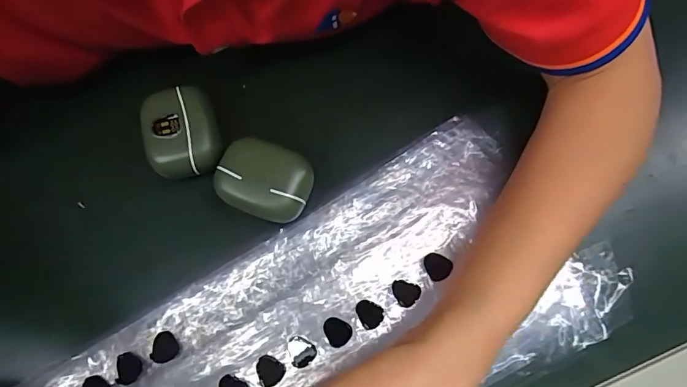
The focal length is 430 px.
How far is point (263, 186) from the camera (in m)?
0.260
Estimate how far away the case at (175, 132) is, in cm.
28.1
